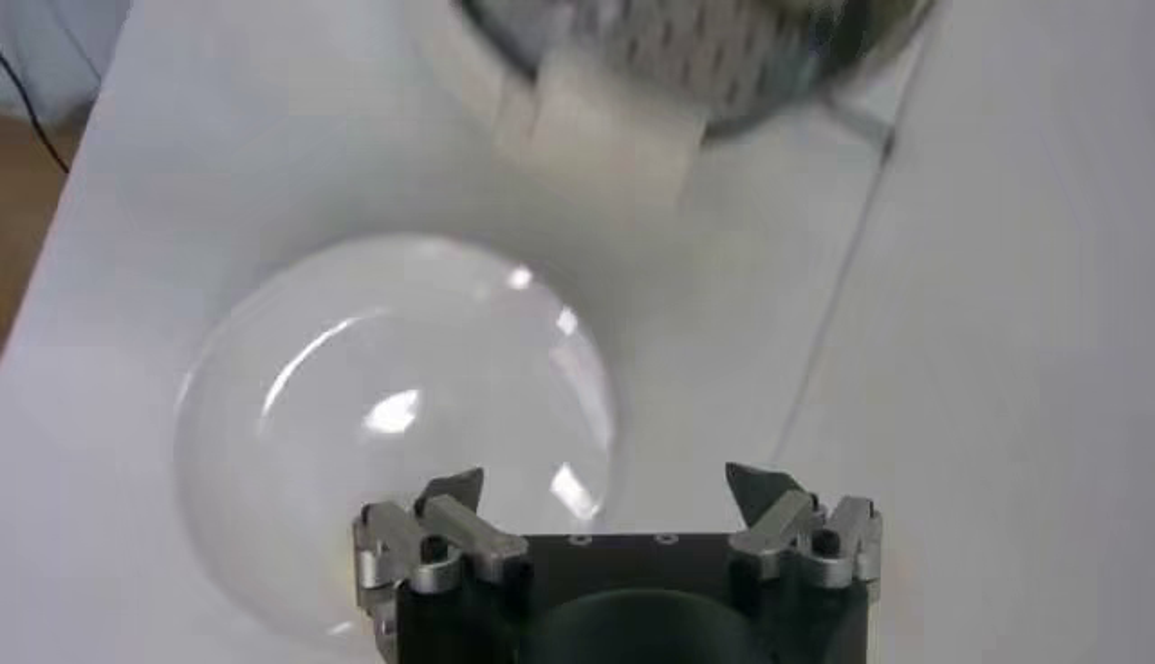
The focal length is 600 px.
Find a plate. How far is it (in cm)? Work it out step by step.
Position in the image: (388, 424)
Endpoints: (188, 530), (579, 324)
Span in the image = √((579 - 188)² + (530 - 324)²) = 442 px
Physical span ≈ 30.6 cm
Depth = focal length × physical span / span in the image = 600 × 30.6 / 442 = 41.5 cm
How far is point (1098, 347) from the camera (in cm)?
70.6
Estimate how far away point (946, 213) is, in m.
0.609
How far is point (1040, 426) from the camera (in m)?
0.690
